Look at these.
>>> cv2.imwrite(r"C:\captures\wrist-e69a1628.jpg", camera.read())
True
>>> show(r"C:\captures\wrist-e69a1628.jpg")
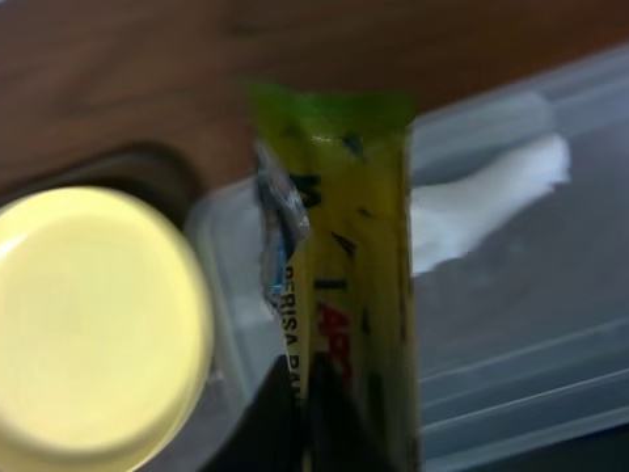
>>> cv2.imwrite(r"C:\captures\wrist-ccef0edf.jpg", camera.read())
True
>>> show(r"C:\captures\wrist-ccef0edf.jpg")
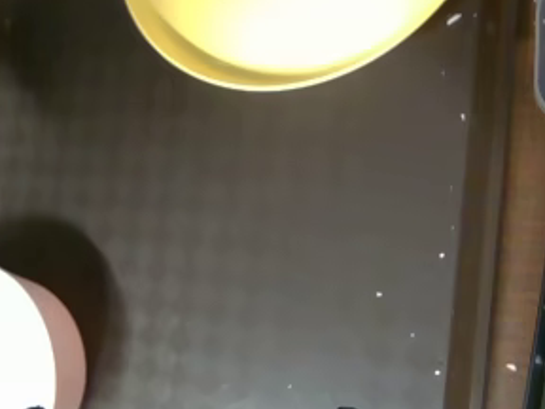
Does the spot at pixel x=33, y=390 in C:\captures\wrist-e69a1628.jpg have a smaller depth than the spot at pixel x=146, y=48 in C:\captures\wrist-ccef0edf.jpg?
yes
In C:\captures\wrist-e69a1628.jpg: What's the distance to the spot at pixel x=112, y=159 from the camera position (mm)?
294mm
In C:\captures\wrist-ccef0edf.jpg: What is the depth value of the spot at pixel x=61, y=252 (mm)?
336mm
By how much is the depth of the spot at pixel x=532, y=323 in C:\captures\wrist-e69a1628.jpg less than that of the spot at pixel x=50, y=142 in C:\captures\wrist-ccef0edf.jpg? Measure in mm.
87mm
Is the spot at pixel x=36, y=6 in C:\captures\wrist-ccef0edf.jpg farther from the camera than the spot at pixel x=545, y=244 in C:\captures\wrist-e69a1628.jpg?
yes
